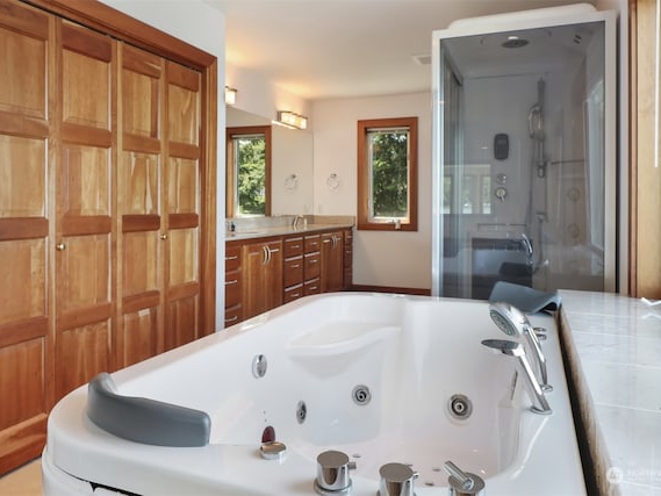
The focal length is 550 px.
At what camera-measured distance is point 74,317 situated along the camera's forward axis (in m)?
2.49

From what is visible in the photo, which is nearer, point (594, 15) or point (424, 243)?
point (594, 15)

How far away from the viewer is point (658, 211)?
2193 mm

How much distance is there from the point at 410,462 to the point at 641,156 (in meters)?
1.50

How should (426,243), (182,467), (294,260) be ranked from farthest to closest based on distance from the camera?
(426,243)
(294,260)
(182,467)

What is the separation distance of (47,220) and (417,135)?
441 centimetres

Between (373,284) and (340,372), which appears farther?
(373,284)

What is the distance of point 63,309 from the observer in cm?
243

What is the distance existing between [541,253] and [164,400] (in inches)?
89.9

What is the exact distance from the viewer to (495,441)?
2013 mm

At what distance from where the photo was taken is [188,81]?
3.26m

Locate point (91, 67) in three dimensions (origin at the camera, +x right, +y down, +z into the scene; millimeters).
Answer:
(-1112, -837, 2557)

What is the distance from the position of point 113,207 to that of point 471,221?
1.90 m

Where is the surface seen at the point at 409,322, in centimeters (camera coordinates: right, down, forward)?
(34, 32, 242)

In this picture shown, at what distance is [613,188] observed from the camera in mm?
2772

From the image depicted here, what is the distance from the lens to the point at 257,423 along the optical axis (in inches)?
69.6

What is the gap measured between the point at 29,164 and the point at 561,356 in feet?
6.94

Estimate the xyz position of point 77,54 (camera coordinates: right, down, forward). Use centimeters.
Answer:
(-114, -87, 247)

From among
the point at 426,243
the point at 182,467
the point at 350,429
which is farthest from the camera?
the point at 426,243

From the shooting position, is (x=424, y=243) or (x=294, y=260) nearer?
(x=294, y=260)

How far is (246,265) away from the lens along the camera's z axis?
406 cm

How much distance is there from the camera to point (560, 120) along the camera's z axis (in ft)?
9.72

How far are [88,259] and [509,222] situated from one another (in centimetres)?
218
